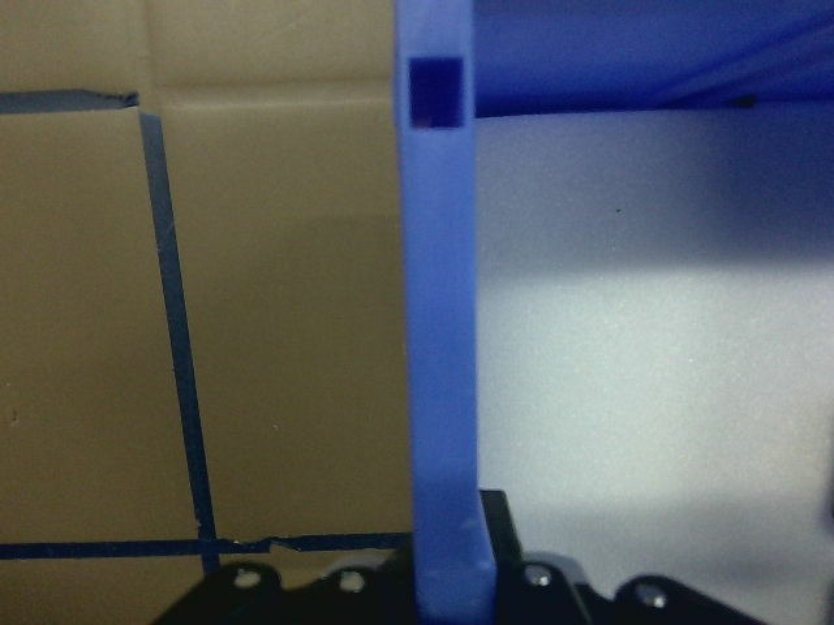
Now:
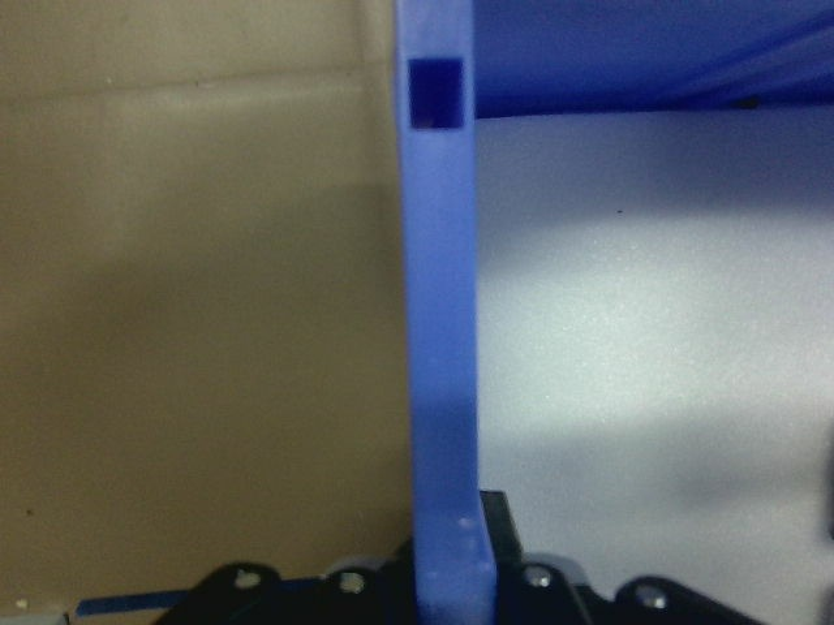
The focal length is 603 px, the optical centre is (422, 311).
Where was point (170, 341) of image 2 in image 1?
out of view
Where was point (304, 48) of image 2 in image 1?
out of view
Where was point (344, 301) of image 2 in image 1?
out of view
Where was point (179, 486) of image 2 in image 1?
out of view
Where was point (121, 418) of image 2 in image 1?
out of view
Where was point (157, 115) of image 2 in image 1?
out of view
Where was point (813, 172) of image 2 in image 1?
out of view
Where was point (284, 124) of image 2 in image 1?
out of view
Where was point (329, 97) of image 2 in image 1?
out of view
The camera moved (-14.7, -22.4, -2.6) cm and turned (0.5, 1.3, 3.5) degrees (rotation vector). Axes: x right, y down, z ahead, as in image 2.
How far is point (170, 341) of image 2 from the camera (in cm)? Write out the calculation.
Match in image 1: out of view, so can't triangulate
Depth ≈ 28.0 cm
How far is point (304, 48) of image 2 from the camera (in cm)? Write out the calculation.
Match in image 1: out of view, so can't triangulate
Depth ≈ 25.7 cm
